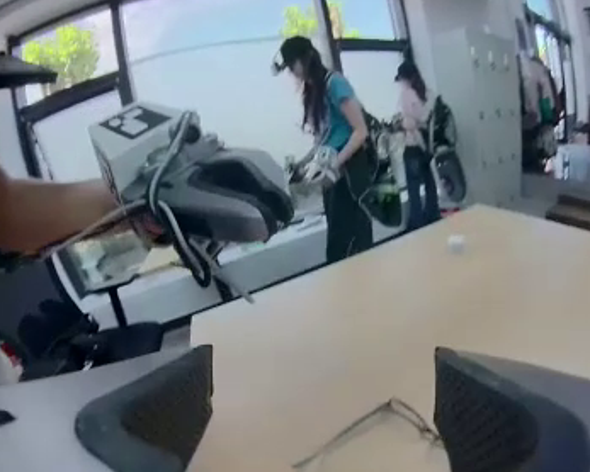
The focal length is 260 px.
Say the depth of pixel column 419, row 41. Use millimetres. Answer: 1921 mm.
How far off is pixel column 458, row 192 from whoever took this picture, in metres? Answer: 2.015 m.
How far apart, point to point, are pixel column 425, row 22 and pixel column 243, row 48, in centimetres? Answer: 167.7 cm.
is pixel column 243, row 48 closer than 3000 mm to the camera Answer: Yes.
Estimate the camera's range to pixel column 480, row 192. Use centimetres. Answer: 197.8 cm.
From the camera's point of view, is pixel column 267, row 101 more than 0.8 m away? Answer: Yes.
